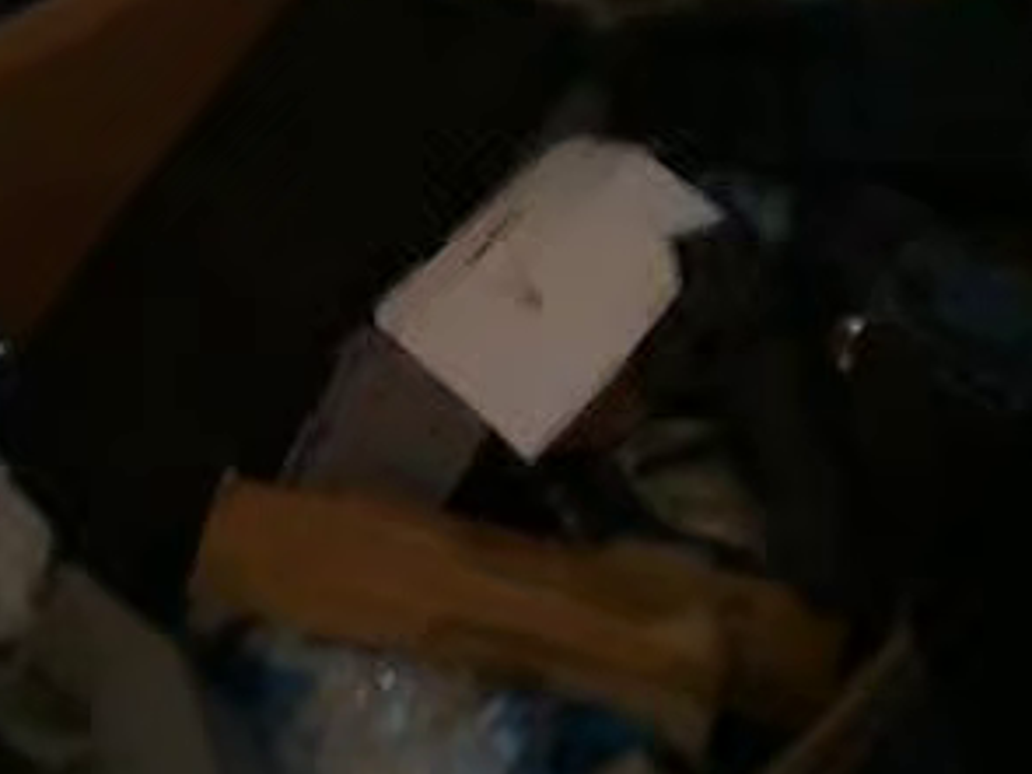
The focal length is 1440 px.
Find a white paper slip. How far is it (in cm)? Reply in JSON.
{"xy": [526, 316], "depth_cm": 34.7}
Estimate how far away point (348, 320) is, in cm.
37.5
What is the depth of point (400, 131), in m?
0.40
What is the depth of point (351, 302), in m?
0.38
